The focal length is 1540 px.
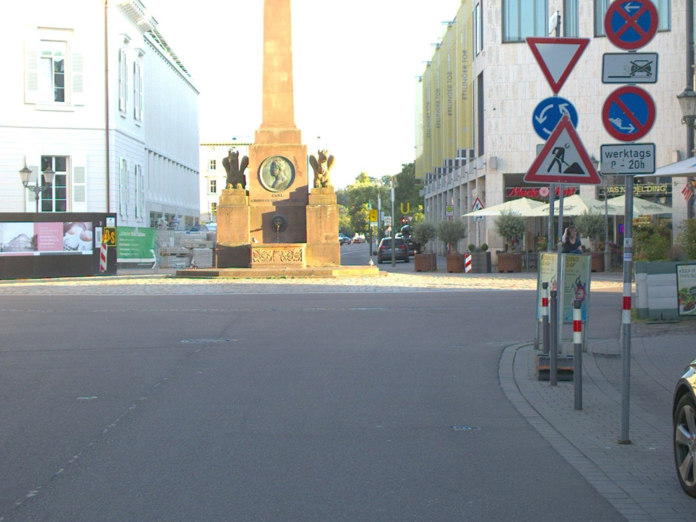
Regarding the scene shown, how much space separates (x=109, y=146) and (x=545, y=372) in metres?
56.2

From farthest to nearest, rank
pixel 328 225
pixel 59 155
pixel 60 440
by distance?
pixel 59 155 → pixel 328 225 → pixel 60 440

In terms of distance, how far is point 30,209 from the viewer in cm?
6948

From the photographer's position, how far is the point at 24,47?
69315 mm

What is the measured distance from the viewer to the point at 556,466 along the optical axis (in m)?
10.4

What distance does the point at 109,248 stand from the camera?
60.7 meters

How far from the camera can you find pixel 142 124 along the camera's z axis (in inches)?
3031

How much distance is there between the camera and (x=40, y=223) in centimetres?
5891

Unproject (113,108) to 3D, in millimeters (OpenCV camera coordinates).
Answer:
(-10915, -7042, 71478)

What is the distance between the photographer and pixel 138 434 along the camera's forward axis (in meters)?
12.0

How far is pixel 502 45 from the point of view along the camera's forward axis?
71590 millimetres

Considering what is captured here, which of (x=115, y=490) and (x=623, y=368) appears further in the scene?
(x=623, y=368)

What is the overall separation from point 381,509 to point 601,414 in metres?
5.04

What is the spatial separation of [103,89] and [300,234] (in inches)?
1125

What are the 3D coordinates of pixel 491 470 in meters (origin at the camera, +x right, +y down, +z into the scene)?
(0.95, 1.38, 10.20)

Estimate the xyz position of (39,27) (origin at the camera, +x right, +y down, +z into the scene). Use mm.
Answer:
(-14002, -10507, 69604)

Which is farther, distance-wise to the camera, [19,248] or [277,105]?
[19,248]

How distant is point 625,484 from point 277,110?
3679 centimetres

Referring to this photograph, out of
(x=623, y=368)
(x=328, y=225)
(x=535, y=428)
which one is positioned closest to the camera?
(x=535, y=428)

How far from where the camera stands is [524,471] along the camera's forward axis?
10156 mm

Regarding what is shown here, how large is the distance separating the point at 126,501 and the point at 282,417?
4166mm

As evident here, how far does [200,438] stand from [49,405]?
2881 mm

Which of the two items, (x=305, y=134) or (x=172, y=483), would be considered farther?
(x=305, y=134)
